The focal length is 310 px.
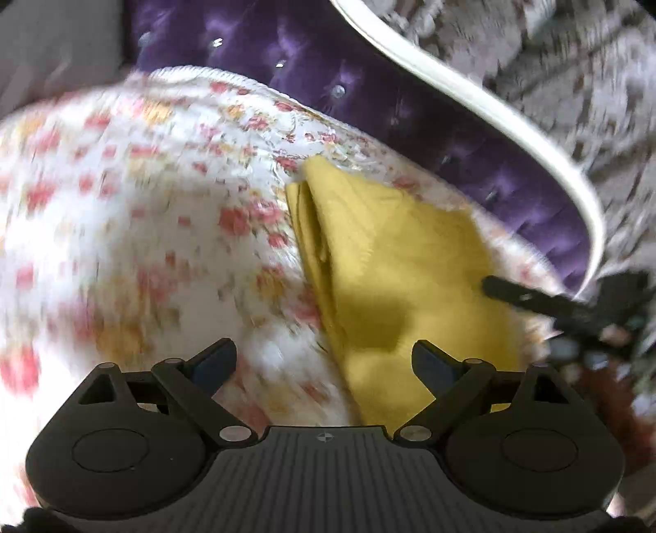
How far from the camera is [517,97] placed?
36.5 cm

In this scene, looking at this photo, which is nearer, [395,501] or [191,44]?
[395,501]

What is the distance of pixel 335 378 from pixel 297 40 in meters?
0.41

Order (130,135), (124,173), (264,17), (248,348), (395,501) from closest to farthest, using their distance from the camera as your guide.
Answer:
(395,501), (248,348), (124,173), (130,135), (264,17)

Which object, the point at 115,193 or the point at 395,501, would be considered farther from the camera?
the point at 115,193

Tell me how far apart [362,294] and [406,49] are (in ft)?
1.27

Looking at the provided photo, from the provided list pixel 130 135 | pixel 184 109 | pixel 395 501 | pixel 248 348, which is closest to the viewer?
pixel 395 501

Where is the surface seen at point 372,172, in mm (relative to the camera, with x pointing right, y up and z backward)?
(55, 117, -334)

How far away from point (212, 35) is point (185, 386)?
43.5 centimetres

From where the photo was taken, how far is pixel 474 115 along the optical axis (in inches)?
14.72

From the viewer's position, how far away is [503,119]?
37.4 centimetres

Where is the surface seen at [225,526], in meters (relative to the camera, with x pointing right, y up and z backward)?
(-0.016, -0.040, -0.035)

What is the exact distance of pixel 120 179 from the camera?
0.17 meters

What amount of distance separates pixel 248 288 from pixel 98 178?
136 millimetres

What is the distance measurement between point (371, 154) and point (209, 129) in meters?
0.20

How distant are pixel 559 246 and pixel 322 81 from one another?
1.679 ft

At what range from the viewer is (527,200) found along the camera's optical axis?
0.42 m

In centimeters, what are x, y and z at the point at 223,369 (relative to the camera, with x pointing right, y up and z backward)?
(-4.0, -3.7, -11.3)

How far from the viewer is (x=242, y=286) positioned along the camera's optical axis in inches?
6.88

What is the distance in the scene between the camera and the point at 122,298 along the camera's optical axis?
13.2cm

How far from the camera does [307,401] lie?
0.490 feet

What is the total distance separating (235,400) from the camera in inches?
5.22
